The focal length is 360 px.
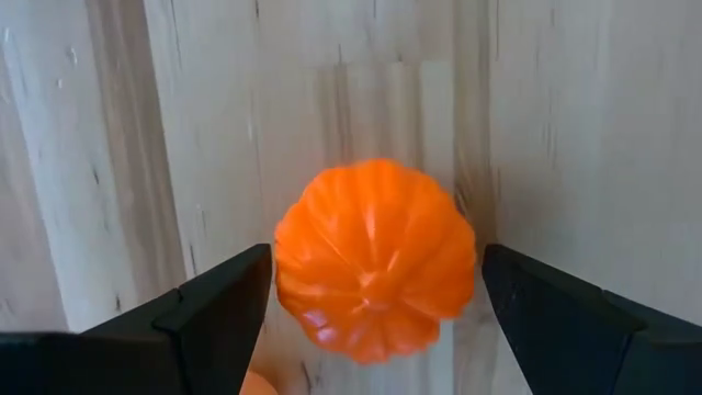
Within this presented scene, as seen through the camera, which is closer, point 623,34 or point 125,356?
point 125,356

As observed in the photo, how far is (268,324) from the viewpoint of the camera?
0.121 metres

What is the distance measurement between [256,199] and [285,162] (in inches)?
0.59

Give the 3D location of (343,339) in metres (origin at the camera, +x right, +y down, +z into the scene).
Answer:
(-0.002, 0.034, 0.086)

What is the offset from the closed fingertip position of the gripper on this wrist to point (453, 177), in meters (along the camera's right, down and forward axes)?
(0.021, -0.026, 0.000)

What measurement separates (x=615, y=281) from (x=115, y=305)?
168 millimetres

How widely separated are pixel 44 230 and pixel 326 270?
0.102 m

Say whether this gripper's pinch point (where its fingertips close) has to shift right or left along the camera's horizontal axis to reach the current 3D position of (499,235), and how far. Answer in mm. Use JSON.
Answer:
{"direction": "right", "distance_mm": 37}

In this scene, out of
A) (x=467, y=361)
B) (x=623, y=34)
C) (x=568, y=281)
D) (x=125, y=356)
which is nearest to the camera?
(x=125, y=356)

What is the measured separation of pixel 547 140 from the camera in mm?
107

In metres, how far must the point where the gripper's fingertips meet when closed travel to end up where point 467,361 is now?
0.049

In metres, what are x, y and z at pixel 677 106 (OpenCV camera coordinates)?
(0.096, -0.028, 0.105)

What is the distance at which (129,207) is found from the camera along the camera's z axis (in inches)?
4.48

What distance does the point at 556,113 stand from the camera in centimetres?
10.6

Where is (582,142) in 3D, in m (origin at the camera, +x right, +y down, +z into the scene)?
(0.070, -0.018, 0.107)

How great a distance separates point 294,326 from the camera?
121 mm

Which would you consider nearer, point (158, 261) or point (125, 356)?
point (125, 356)

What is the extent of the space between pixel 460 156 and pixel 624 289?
0.072m

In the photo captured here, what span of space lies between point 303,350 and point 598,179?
0.364 ft

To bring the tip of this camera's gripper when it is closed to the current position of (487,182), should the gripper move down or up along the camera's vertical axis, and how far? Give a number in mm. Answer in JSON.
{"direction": "up", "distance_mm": 25}

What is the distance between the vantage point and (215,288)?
0.244ft

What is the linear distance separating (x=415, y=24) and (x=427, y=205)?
5.5 centimetres

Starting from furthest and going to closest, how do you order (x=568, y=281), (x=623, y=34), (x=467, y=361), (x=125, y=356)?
(x=467, y=361), (x=623, y=34), (x=568, y=281), (x=125, y=356)

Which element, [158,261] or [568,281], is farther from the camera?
[158,261]

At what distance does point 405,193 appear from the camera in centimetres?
8.3

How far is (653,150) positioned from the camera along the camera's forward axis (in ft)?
0.352

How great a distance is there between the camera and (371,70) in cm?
10.4
